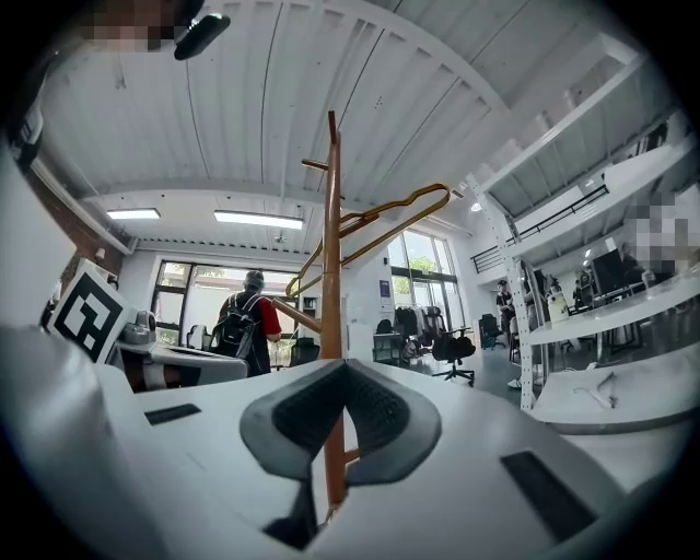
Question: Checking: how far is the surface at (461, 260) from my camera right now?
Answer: 522.1 cm

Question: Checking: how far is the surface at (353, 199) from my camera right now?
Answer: 222.6 cm

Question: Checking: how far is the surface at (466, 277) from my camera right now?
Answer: 502.9 cm

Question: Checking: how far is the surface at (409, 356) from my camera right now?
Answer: 349.9 cm

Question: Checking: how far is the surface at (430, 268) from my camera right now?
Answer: 492.5 cm

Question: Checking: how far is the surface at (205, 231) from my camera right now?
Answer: 255.0 cm

